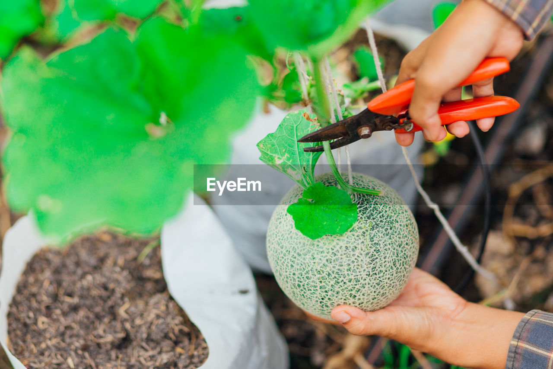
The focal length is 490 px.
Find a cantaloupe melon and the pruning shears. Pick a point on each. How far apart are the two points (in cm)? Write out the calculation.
Cantaloupe melon: pixel (347, 254), depth ≈ 41.1 cm
Pruning shears: pixel (398, 112), depth ≈ 41.4 cm
Gap in the image plane ≈ 12.8 cm
Depth gap = 41.4 − 41.1 = 0.3 cm
Straight-line distance = √(gap in the image plane² + depth gap²) = √(12.8² + 0.3²) = 12.8 cm
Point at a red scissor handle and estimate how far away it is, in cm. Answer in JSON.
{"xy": [407, 88], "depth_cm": 37.5}
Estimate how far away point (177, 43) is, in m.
0.459
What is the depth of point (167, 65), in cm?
47.2
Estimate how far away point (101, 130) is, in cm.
52.2
